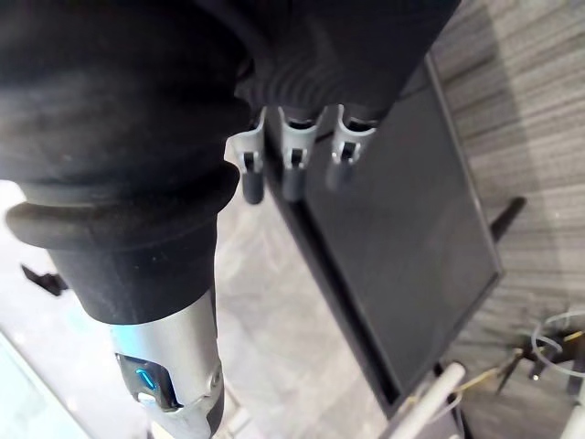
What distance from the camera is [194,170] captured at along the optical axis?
5.8 cm

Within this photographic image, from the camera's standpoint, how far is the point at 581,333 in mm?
647

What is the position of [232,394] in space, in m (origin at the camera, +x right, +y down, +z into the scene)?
(-0.056, 0.175, 0.299)

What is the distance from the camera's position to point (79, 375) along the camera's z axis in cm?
60.6

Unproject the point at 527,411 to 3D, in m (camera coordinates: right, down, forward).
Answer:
(0.801, 0.587, 0.895)

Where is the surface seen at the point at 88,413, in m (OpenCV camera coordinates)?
(-0.434, 0.401, 0.610)

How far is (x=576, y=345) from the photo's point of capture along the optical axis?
2.155 feet

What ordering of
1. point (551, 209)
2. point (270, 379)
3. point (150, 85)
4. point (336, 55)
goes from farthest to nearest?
point (551, 209)
point (270, 379)
point (336, 55)
point (150, 85)

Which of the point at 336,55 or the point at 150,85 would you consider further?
the point at 336,55

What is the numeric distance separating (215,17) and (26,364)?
79.4cm

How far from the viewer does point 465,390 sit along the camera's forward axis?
105.5 cm

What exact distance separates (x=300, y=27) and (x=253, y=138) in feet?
0.27

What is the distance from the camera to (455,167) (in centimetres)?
48.4

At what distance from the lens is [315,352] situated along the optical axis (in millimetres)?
344

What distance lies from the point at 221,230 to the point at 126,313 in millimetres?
233

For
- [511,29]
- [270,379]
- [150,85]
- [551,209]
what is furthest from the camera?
[551,209]

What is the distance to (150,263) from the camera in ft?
0.20

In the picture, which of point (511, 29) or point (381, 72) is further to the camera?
point (511, 29)

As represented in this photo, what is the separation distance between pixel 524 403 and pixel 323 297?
1.03 m

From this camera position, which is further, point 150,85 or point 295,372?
point 295,372

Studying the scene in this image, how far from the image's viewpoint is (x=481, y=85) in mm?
536

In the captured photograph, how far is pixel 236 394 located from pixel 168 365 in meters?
0.27

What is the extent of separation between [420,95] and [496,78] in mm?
195
